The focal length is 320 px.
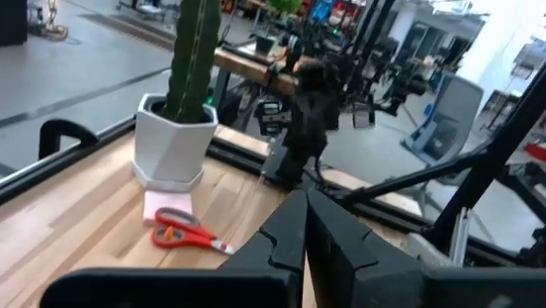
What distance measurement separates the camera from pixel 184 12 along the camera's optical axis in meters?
0.504

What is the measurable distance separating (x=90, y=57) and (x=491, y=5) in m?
5.024

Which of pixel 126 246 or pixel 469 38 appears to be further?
pixel 469 38

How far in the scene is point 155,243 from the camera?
474 millimetres

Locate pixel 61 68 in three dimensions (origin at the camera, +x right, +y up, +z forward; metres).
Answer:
(-1.940, 0.783, 2.953)

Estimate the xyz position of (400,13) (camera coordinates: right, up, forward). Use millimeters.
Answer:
(1854, 2051, 4574)

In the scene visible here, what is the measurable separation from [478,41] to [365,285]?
5.392 m

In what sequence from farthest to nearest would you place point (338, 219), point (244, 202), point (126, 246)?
point (244, 202)
point (126, 246)
point (338, 219)

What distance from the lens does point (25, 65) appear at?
2.778m

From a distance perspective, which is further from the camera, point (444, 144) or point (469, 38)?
point (469, 38)

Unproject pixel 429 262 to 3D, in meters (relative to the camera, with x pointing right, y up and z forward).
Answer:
(0.297, -0.206, 0.597)

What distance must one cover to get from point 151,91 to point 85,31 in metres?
1.804

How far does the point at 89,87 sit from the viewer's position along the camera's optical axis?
2.804 meters

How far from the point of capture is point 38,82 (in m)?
2.602

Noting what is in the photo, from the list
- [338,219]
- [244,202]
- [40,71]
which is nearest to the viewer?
[338,219]

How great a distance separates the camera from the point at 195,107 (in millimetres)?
555

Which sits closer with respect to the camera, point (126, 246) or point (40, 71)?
point (126, 246)

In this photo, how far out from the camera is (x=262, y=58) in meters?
1.861

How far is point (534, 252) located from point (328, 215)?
0.887 meters

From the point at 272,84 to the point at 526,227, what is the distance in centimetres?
310.9

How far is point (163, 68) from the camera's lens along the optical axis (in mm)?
3808

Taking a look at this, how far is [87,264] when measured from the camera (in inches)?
16.29

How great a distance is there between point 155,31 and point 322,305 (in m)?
5.766
